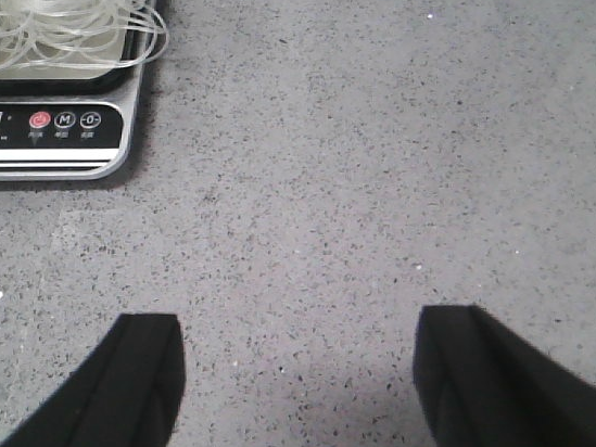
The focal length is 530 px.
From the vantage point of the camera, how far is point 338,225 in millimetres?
300

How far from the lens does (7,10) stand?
0.315m

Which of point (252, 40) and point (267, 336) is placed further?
point (252, 40)

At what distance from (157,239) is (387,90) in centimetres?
17.5

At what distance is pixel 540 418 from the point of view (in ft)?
0.255

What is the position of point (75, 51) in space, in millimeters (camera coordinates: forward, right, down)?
(315, -133, -103)

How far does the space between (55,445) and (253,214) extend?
0.234 meters

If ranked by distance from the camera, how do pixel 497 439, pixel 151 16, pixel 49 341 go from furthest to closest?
pixel 151 16
pixel 49 341
pixel 497 439

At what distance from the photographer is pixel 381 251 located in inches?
11.52

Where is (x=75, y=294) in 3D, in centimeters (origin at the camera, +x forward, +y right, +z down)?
(27.9, -11.6, 3.7)

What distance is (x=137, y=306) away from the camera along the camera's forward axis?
277mm

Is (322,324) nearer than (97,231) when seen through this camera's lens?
Yes

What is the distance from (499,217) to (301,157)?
4.66 inches

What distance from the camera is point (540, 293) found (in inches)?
11.08

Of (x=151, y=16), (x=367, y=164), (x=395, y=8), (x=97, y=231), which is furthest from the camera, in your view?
(x=395, y=8)

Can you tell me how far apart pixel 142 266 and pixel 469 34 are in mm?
271

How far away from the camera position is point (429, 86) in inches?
13.83

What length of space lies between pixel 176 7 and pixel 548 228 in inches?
11.50

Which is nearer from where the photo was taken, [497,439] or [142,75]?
[497,439]

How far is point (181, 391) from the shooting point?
0.112m

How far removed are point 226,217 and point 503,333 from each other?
0.222 meters

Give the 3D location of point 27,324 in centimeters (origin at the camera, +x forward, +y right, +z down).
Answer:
(27.1, -13.7, 5.1)

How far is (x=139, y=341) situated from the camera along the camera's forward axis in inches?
3.88
